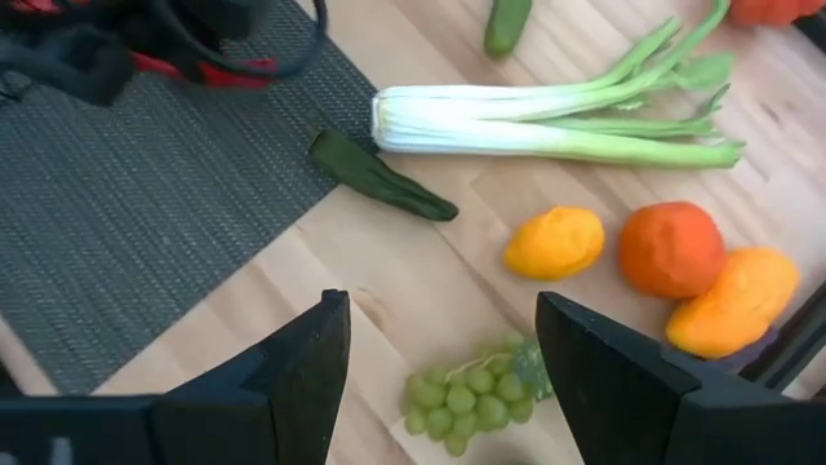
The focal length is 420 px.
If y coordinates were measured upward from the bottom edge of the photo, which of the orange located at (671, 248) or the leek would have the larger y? the leek
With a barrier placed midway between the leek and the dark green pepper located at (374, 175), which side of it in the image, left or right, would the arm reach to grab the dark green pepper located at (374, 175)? left
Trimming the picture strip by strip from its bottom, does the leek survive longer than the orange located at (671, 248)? yes
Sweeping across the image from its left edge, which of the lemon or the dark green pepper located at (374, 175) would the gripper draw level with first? the dark green pepper
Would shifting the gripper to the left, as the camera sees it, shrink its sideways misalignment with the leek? no
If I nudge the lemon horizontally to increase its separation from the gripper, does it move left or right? right
